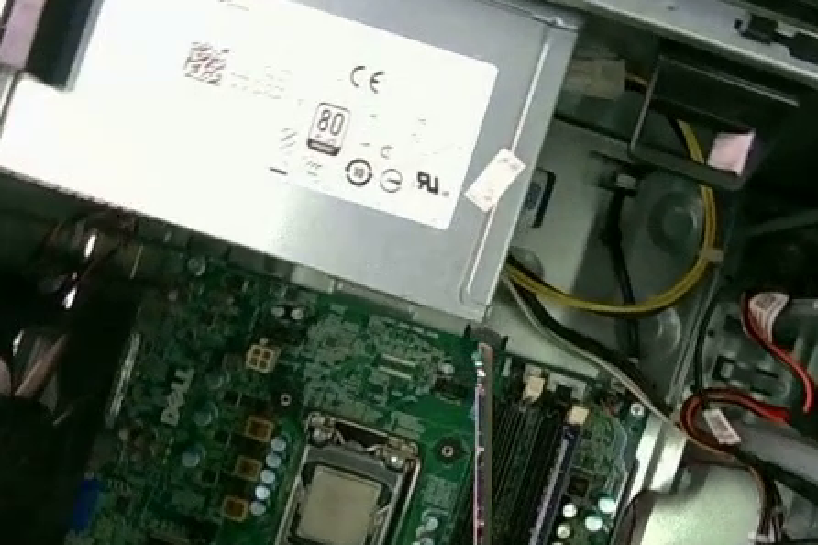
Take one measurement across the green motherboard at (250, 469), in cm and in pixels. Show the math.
Real span ≈ 15.8 cm
Edge pixels: (112, 424), (451, 535)
Apparent span = √((451 − 112)² + (535 − 424)²) = 357 px
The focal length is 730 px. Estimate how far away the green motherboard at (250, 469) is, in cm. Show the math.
Depth = focal length × real span / apparent span = 730 × 15.8 / 357 = 32.3 cm
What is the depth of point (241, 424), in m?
0.32
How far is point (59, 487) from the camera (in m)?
0.26
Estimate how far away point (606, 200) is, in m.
0.33
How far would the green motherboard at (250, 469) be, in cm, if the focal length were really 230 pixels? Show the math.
Depth = focal length × real span / apparent span = 230 × 15.8 / 357 = 10.2 cm
